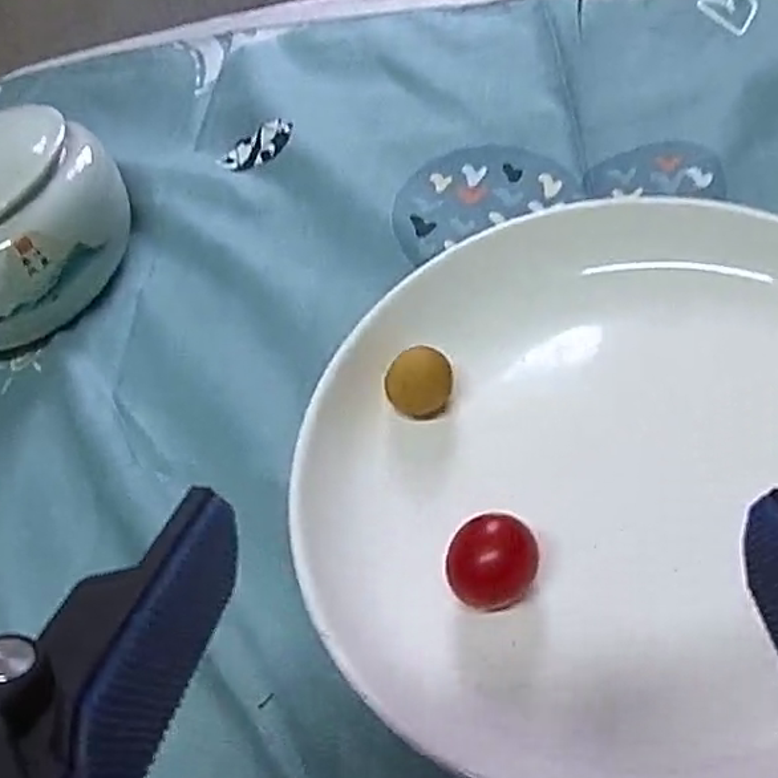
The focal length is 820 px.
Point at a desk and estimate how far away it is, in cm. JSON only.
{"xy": [356, 183], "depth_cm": 42.8}
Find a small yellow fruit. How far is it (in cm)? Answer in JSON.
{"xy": [418, 383], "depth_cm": 31.1}
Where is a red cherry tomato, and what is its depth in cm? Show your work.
Position in the image: (491, 562)
Opposite edges: (445, 562), (538, 562)
Apparent span = 538 - 445 = 93 px
Real span ≈ 3.0 cm
Distance from the camera = focal length * real span / apparent span = 820 * 3.0 / 93 = 26.5 cm
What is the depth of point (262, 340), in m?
0.362
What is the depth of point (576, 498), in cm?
29.0
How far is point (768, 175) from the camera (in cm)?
40.2
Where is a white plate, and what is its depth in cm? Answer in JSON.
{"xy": [754, 701], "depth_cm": 22.6}
